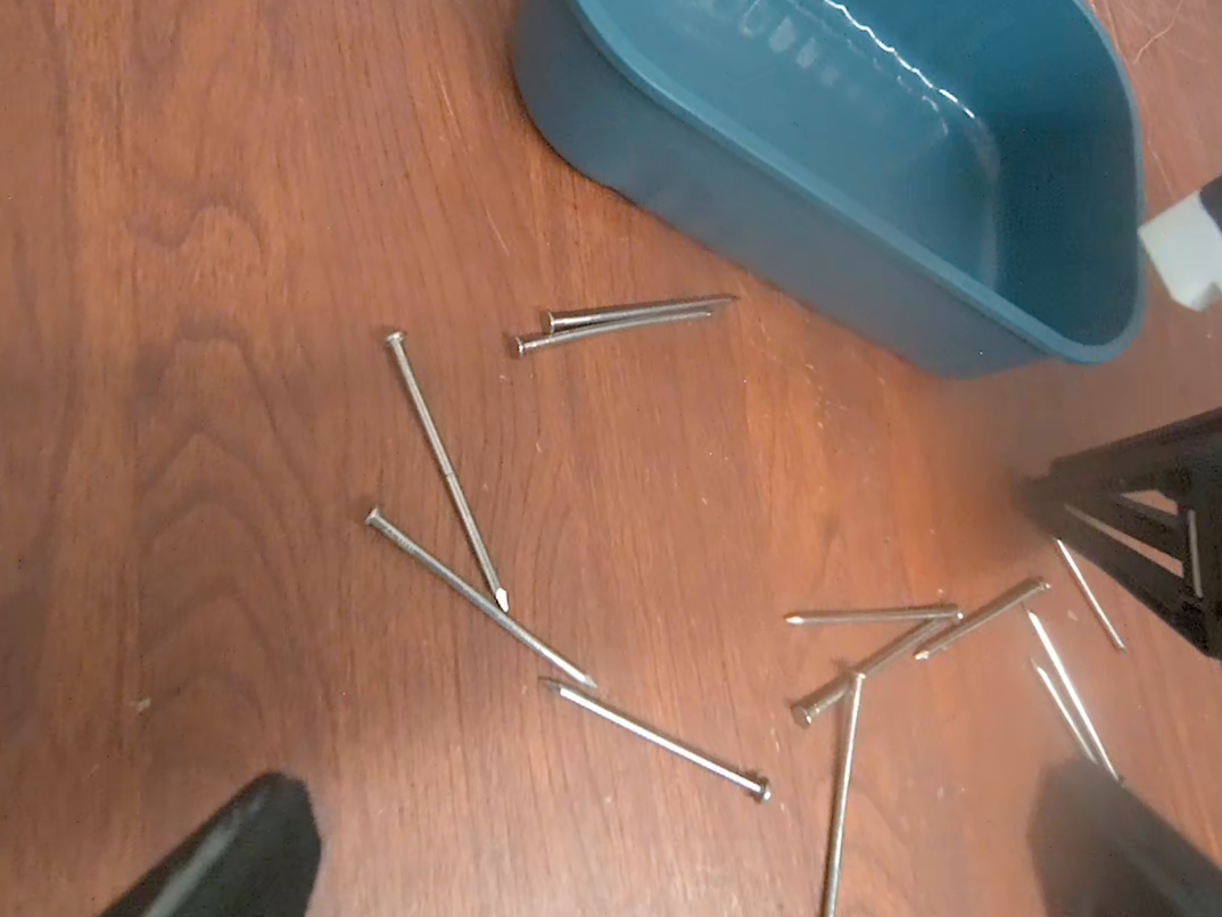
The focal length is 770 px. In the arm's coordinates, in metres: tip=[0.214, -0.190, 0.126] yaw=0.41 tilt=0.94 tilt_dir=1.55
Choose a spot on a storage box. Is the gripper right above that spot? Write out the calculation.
Storage box: pixel (673, 150)
Spot straight below the gripper: (452, 719)
Error right in the picture ≈ 0.037 m
Error up in the picture ≈ 0.140 m
Picture right, in the arm's axes = (cos(yaw), sin(yaw)) = (cos(0.41), sin(0.41)) = (0.917, 0.399)
Picture up, in the arm's axes = (-sin(yaw), cos(yaw)) = (-0.399, 0.917)
Move = error right × picture right + error up × picture up = 0.037 × (0.917, 0.399) + 0.140 × (-0.399, 0.917) = (-0.022, 0.143) m
New position = tip + move = (0.214, -0.190) + (-0.022, 0.143) = (0.192, -0.047) m
Length of the move = √((-0.022)² + 0.143²) = 0.145 m
Lined up (within 0.02 m)? 0.145 ≥ 0.02, so no
